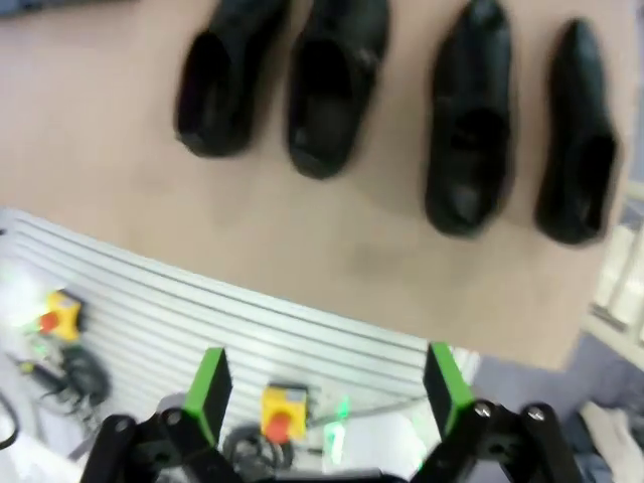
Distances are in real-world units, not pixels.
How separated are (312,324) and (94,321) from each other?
464mm

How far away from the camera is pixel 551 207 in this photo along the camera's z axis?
1.082ft

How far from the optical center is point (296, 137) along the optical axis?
31.4 cm

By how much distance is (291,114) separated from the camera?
1.026 ft

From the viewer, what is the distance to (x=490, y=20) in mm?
307

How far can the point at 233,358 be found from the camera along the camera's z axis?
0.618 meters

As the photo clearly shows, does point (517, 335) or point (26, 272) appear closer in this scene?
point (517, 335)

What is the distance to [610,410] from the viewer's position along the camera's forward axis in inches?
47.98

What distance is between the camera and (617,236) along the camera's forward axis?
1.012 m

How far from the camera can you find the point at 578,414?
4.400 feet

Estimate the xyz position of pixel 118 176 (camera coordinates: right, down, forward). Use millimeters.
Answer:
(-275, -96, 431)

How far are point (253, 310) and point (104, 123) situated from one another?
1.224 feet

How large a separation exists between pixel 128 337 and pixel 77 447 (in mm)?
455

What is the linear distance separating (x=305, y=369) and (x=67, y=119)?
1.830ft

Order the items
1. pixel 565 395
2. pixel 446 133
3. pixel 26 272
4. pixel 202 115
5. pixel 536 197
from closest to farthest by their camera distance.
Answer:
pixel 446 133 → pixel 202 115 → pixel 536 197 → pixel 26 272 → pixel 565 395

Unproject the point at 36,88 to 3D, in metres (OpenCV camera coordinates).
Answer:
(-0.466, -0.261, 0.420)

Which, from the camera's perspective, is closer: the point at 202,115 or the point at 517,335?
the point at 202,115
